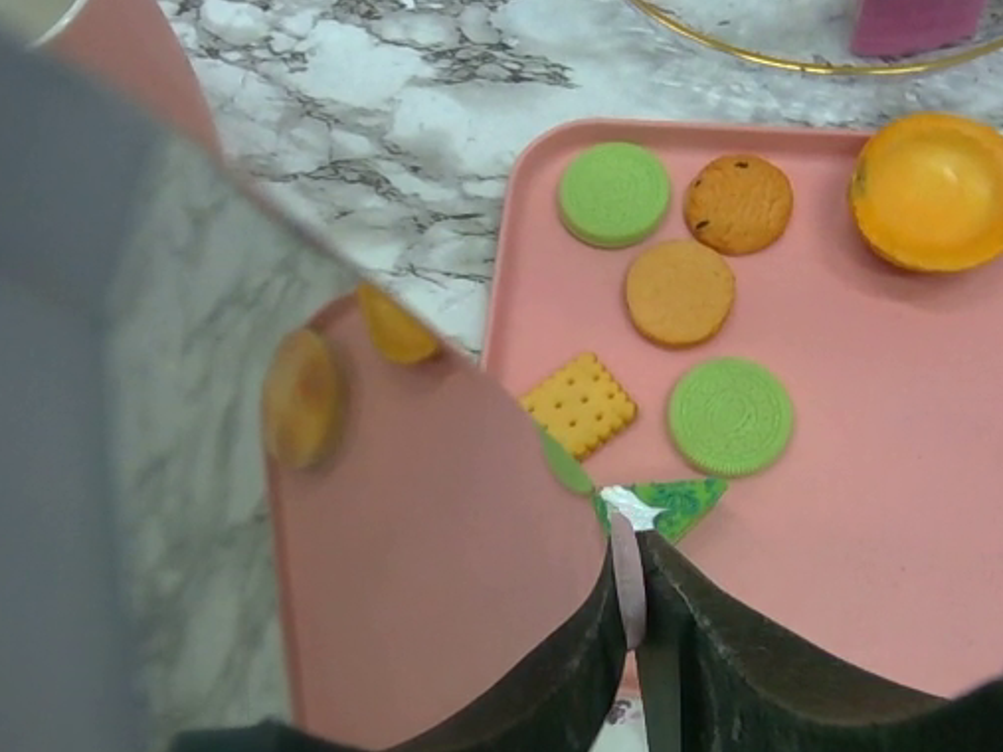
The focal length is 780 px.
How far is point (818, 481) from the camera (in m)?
0.277
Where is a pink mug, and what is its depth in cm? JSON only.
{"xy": [93, 18], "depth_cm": 24.1}
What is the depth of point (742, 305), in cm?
29.7
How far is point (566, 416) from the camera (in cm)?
28.4
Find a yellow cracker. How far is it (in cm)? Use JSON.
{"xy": [582, 404], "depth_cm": 28.5}
